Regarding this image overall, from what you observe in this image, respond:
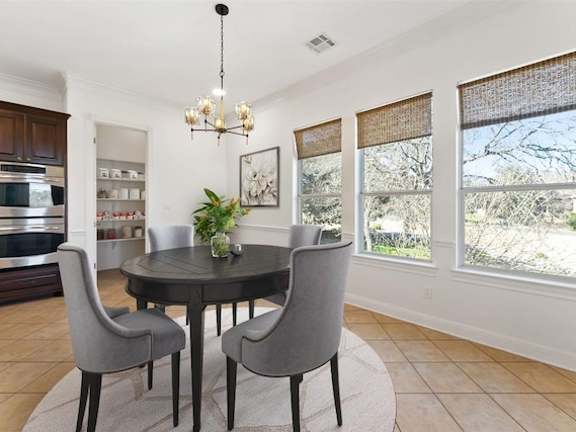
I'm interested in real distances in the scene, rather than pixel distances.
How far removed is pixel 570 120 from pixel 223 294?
2.80m

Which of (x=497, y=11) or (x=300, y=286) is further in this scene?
(x=497, y=11)

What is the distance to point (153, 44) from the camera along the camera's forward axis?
3122 mm

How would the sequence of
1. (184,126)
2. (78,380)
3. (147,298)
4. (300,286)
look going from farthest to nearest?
(184,126) > (78,380) > (147,298) > (300,286)

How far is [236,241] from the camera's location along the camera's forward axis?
5436mm

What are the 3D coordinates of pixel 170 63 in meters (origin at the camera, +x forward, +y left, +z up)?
(3.54, 1.42, 1.85)

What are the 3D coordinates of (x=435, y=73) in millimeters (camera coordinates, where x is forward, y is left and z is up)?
(2833, -1436, 1386)

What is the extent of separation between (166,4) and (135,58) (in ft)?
3.83

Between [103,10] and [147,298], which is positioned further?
[103,10]

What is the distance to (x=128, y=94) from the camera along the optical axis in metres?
4.35

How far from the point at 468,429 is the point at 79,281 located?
2104mm

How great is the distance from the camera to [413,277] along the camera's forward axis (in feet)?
9.92

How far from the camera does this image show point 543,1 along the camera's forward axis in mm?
2225

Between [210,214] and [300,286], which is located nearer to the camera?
[300,286]

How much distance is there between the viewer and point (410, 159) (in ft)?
10.3

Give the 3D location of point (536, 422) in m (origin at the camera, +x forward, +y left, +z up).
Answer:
(1.61, -1.37, -1.14)

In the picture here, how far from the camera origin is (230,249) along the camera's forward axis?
2.34 m

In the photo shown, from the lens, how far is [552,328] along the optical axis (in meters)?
2.22

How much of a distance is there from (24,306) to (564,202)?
5577mm

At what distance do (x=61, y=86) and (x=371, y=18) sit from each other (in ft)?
13.8

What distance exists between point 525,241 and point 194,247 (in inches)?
113

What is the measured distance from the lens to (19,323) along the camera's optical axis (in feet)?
9.85

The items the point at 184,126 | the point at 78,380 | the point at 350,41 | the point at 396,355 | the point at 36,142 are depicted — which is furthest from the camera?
the point at 184,126
